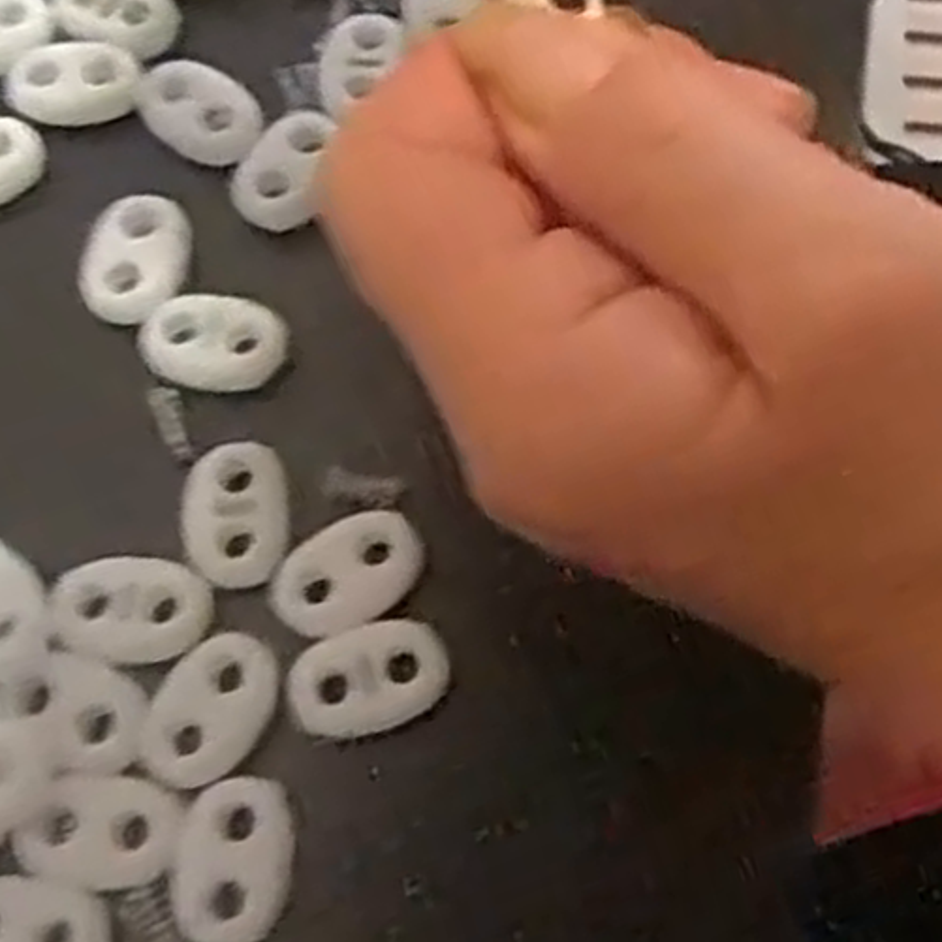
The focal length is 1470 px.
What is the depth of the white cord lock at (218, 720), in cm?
21.0
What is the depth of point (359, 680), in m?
0.21
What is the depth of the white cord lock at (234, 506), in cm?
22.2
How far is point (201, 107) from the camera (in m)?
0.25
